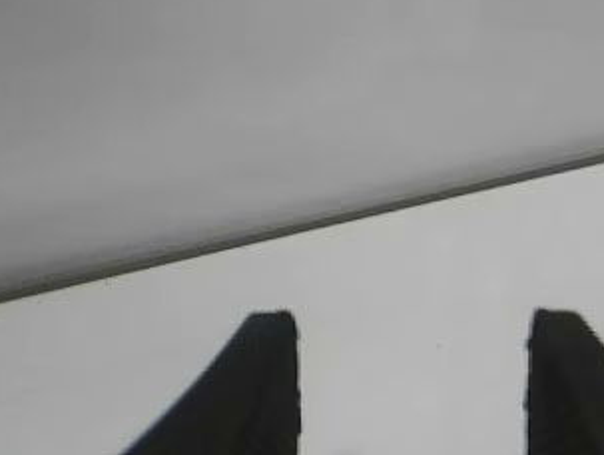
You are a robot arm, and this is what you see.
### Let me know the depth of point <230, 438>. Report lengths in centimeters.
9.3 centimeters

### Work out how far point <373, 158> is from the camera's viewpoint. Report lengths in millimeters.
317 millimeters

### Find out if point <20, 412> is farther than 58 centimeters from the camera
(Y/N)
N

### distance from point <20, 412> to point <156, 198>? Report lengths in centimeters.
6.8 centimeters

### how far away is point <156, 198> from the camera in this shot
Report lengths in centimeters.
30.7 centimeters

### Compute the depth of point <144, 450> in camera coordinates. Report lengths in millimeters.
92 millimeters

